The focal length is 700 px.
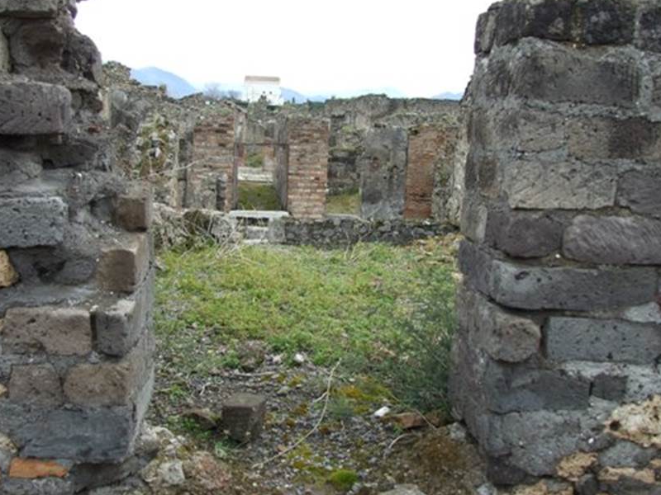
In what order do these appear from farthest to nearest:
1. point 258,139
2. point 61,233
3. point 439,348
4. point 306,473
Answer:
point 258,139
point 439,348
point 306,473
point 61,233

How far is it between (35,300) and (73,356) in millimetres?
243

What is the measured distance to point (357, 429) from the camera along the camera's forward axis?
11.3 ft

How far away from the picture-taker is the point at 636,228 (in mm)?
2696

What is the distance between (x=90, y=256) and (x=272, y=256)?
5132 mm

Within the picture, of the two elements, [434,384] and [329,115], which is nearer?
[434,384]

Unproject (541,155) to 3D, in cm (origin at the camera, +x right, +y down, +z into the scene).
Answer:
(79, -35, 266)

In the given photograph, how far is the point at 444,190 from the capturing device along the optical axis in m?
12.9

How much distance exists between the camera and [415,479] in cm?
302

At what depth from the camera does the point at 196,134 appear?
37.1 ft

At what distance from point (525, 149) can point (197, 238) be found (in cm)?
575

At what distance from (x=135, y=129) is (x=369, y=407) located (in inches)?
235

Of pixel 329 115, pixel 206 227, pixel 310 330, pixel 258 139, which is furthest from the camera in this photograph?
pixel 329 115

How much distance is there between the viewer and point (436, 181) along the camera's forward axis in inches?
509

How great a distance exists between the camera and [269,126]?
73.1ft

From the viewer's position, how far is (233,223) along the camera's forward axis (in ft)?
27.4

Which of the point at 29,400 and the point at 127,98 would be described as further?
the point at 127,98

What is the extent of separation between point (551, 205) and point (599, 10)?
0.73 m

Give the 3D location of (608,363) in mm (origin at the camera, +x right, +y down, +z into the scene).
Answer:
(1089, 455, 2780)

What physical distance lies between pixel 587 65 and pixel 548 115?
23cm

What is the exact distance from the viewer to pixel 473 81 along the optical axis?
3.21m

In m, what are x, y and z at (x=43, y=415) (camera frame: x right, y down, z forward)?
(-1.05, 0.61, 2.54)

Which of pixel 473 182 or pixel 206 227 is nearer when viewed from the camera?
pixel 473 182
